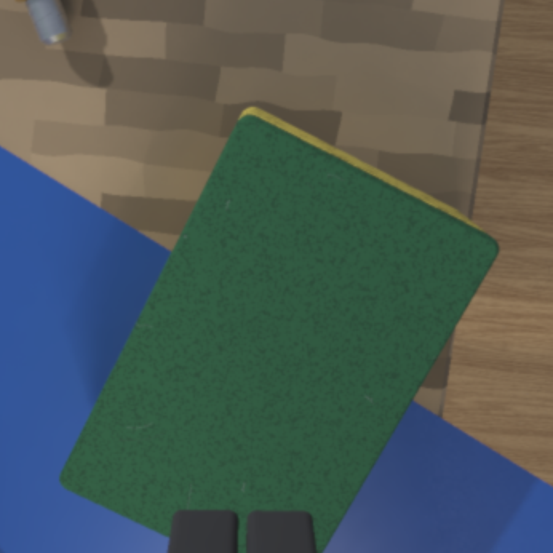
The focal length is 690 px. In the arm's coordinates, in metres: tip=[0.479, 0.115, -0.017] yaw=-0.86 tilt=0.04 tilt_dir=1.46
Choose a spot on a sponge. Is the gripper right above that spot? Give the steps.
Sponge: pixel (278, 338)
Where the gripper would land: (254, 327)
Offset right in the picture ≈ 0.006 m
Offset up in the picture ≈ -0.002 m
Picture right, in the arm's axes = (cos(yaw), sin(yaw)) = (cos(-0.86), sin(-0.86)) = (0.652, -0.758)
Picture up, in the arm's axes = (-sin(yaw), cos(yaw)) = (0.758, 0.652)
Move = offset right * picture right + offset up * picture up = 0.006 * (0.652, -0.758) + (-0.002) * (0.758, 0.652) = (0.002, -0.006) m
Goal = tip + move = (0.479, 0.115) + (0.002, -0.006) = (0.481, 0.109) m
Length of the move = sqrt(0.002^2 + (-0.006)^2) = 0.006 m
Lined up (within 0.02 m)? 0.006 < 0.02, so yes
